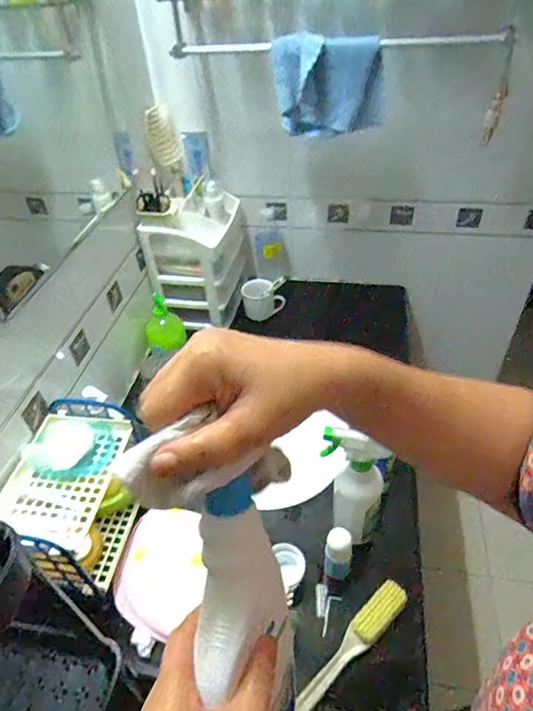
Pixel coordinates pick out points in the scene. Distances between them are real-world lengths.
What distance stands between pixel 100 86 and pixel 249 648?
1072 mm

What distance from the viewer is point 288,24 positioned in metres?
0.935

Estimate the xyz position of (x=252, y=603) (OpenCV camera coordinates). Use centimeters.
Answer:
(-0.9, 16.0, 30.5)

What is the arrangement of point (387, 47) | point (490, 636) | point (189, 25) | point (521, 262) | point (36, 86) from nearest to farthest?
point (387, 47)
point (189, 25)
point (36, 86)
point (521, 262)
point (490, 636)

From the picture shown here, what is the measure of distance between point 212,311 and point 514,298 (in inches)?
30.88

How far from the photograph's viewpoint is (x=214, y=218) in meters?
1.104

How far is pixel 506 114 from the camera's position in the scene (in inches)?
35.52

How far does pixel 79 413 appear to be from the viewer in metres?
0.748

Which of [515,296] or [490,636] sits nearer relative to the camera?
[515,296]

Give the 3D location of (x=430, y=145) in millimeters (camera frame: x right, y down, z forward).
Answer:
(365, -465, 1048)

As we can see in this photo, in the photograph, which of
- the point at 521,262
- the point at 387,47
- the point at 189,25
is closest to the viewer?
the point at 387,47

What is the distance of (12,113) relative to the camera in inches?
43.24

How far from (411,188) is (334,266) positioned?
0.266 metres

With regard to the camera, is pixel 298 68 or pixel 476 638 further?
pixel 476 638

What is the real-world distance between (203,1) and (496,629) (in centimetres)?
175.8

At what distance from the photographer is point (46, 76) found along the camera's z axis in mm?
1005

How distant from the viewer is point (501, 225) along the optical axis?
3.594ft

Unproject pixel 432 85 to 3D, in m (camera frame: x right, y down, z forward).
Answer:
(0.313, -0.508, 0.890)

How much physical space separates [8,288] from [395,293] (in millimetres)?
961

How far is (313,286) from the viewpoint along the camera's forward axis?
4.334 ft

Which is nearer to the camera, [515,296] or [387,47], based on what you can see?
[387,47]

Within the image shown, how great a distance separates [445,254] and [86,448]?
3.109ft

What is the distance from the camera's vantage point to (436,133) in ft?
3.368
